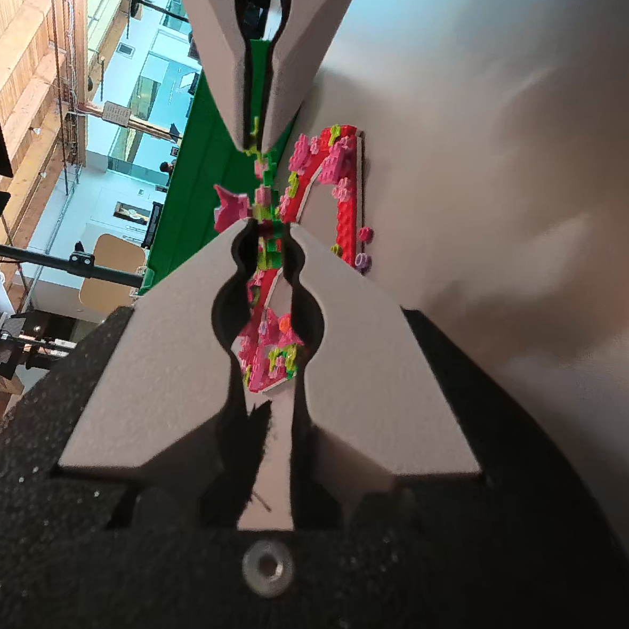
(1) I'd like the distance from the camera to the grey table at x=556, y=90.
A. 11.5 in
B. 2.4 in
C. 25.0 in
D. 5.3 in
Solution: D. 5.3 in
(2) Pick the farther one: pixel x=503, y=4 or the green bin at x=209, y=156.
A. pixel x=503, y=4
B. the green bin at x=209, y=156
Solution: B. the green bin at x=209, y=156
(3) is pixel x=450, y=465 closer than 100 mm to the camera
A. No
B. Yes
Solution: B. Yes
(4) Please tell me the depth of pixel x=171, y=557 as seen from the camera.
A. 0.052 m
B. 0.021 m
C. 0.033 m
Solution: A. 0.052 m
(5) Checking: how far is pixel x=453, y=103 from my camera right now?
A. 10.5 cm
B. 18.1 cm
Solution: B. 18.1 cm
